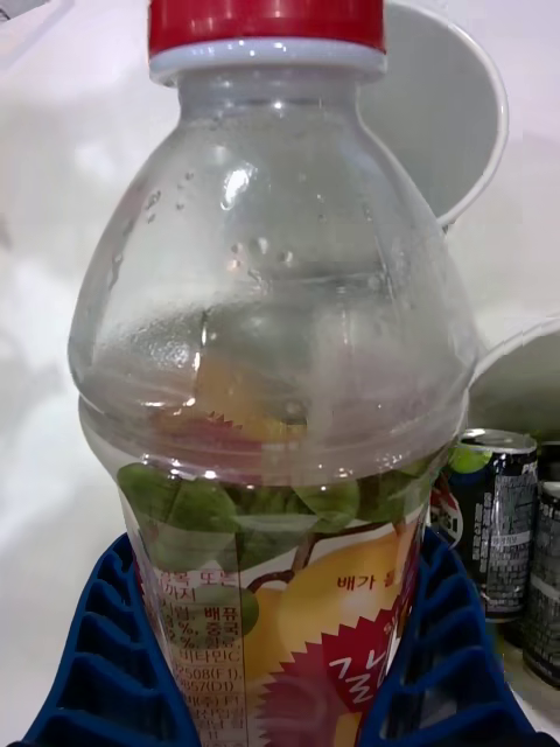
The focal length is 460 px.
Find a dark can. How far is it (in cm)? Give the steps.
Location: (489, 502)
Edges: (439, 519), (532, 530)
Size in pixels = √((532 - 439)² + (530 - 519)²) = 94 px
Real size ≈ 5.2 cm
Depth = focal length · real size / size in pixels = 460 · 5.2 / 94 = 25.4 cm
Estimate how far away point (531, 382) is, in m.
0.272
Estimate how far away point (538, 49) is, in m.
0.574
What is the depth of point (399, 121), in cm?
36.8
